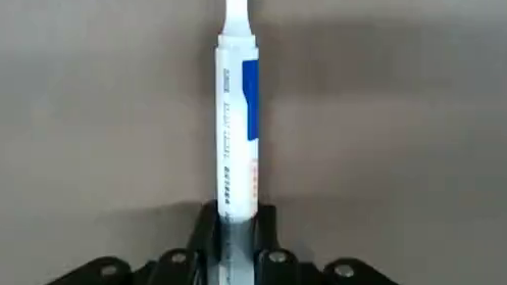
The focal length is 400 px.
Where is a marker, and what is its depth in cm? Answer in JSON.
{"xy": [237, 52], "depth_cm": 12.9}
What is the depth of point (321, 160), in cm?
15.8
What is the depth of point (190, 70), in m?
0.151
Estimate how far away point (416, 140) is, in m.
0.157
